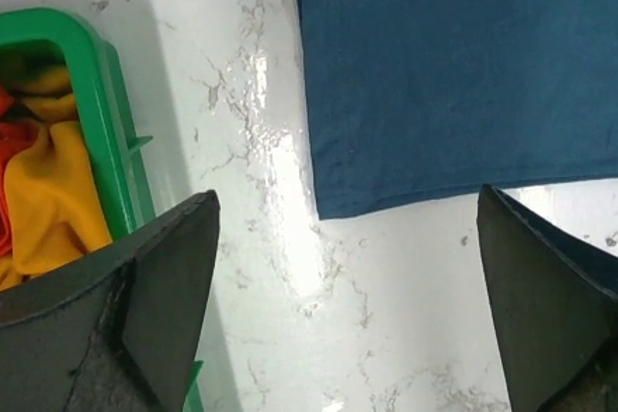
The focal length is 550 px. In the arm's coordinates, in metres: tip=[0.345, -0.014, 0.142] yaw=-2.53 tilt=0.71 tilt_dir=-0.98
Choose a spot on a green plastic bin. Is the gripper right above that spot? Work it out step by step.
Green plastic bin: at (42, 34)
Spot straight below the gripper: (345, 128)
Gap right in the picture ≈ -0.112 m
Gap up in the picture ≈ 0.046 m
Picture right, in the arm's axes = (cos(yaw), sin(yaw)) = (cos(-2.53), sin(-2.53)) = (-0.819, -0.574)
Picture up, in the arm's axes = (-sin(yaw), cos(yaw)) = (0.574, -0.819)
Move = gap right × picture right + gap up × picture up = -0.112 × (-0.819, -0.574) + 0.046 × (0.574, -0.819) = (0.118, 0.027) m
Goal = tip + move = (0.345, -0.014) + (0.118, 0.027) = (0.463, 0.013) m
Distance to move = √(0.118² + 0.027²) = 0.121 m
Lined up (within 0.02 m)? 0.121 ≥ 0.02, so no
